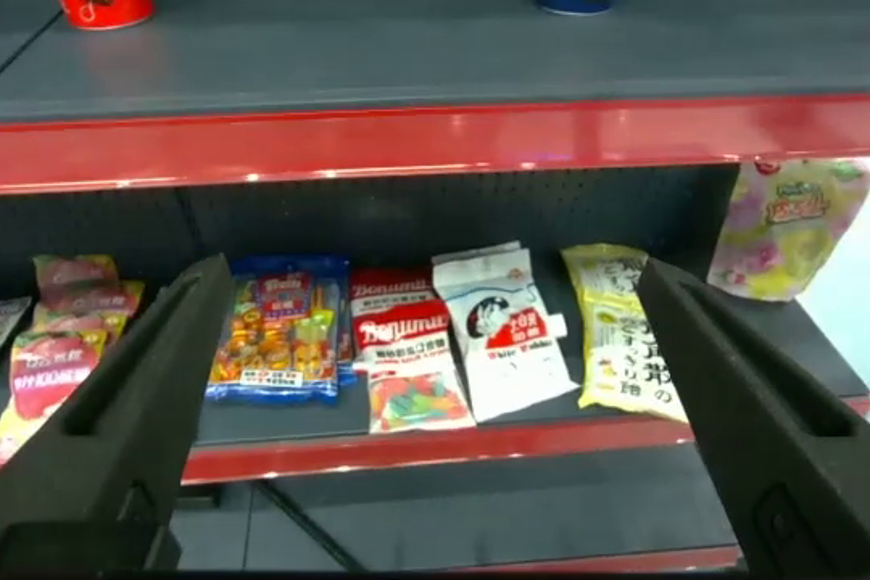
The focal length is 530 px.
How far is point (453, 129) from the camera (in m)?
0.330
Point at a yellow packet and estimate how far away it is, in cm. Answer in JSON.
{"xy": [627, 384], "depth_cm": 65.1}
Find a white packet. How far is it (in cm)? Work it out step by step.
Position in the image: (487, 289)
Endpoints: (478, 258), (528, 406)
Apparent size = √((528 - 478)² + (406 - 258)²) = 156 px
True size ≈ 21.3 cm
Distance = focal length · true size / apparent size = 530 · 21.3 / 156 = 72.4 cm
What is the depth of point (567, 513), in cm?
96.7
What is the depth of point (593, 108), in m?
0.331
